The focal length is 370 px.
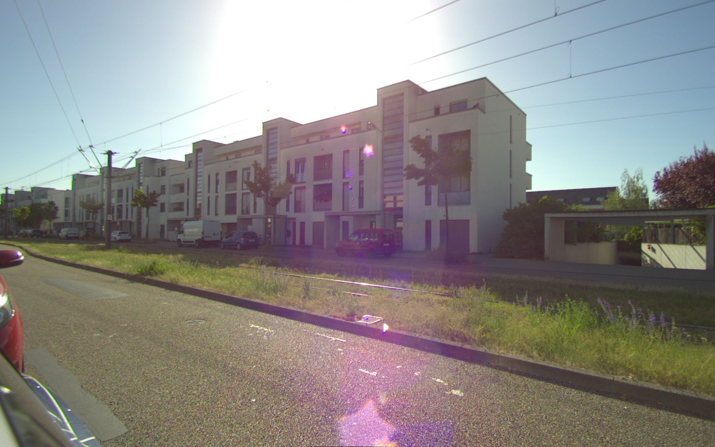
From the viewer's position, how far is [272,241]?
113 ft

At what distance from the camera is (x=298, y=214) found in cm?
3708

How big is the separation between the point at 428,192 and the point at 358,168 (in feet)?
23.5

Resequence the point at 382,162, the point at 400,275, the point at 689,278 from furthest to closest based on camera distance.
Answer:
the point at 382,162 → the point at 689,278 → the point at 400,275

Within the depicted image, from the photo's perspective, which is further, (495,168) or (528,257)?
(495,168)

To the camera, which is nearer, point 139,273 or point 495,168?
point 139,273

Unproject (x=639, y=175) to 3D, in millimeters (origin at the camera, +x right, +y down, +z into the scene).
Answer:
(38473, -6063, 49766)

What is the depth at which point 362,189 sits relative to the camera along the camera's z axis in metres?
33.1

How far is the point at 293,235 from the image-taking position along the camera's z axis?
3935 centimetres

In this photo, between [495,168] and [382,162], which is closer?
[495,168]

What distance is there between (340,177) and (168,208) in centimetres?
3746

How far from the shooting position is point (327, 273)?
1350cm

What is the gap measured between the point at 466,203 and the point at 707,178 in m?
13.4

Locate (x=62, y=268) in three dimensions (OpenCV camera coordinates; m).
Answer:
(-11.10, 1.73, 14.24)

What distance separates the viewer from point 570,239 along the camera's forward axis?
22522mm

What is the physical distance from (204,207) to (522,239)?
39759mm

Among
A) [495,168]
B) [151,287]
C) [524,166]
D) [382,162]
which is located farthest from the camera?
[524,166]

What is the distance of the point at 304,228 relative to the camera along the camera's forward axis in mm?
36315

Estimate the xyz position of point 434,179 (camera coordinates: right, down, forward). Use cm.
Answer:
(436, -221, 1977)

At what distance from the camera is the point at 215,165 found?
4724cm

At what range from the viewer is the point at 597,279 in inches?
481

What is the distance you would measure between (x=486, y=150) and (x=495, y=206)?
4.22m

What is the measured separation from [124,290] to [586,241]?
31.0 m
